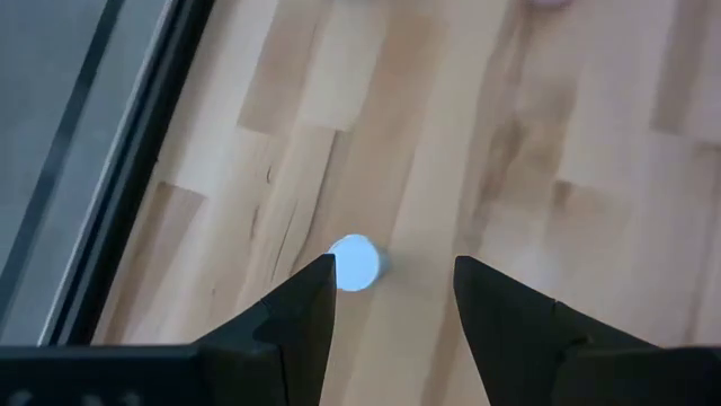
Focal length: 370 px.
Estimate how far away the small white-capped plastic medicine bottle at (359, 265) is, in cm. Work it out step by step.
Actual size ≈ 2.6 cm
Opposite edges: (350, 235), (366, 287)
Size in pixels = √((366 - 350)² + (287 - 235)²) = 54 px
Distance from the camera = focal length × actual size / size in pixels = 370 × 2.6 / 54 = 17.8 cm
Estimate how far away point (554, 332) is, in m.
0.062
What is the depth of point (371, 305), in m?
0.229
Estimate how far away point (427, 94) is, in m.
0.243
